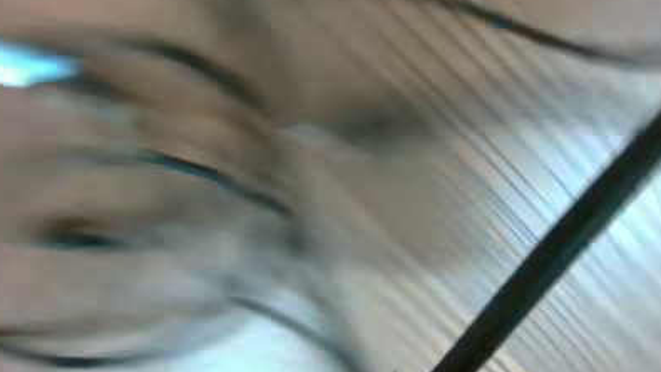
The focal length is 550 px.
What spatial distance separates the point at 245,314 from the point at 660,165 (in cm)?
18.4

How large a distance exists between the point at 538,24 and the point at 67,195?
0.700 ft

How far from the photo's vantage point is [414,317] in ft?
0.75

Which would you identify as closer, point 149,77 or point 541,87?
point 541,87

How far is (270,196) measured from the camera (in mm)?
235

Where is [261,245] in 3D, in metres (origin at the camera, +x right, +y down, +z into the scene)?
(-0.029, 0.026, 0.239)

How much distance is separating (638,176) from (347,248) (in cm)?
12.1

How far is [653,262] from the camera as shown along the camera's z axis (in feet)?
0.68

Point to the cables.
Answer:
(208, 175)

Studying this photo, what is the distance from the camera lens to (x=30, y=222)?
26.1 cm

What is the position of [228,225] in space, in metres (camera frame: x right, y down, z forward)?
(-0.044, 0.017, 0.241)

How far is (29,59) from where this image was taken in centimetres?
24.9

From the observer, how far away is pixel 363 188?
226mm

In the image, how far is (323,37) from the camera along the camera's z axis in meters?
0.22

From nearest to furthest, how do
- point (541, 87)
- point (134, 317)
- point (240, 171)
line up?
point (541, 87), point (240, 171), point (134, 317)

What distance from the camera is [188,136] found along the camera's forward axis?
9.42 inches

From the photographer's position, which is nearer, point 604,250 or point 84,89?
point 604,250

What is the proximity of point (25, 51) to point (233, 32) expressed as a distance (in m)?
0.09

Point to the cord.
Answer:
(598, 215)
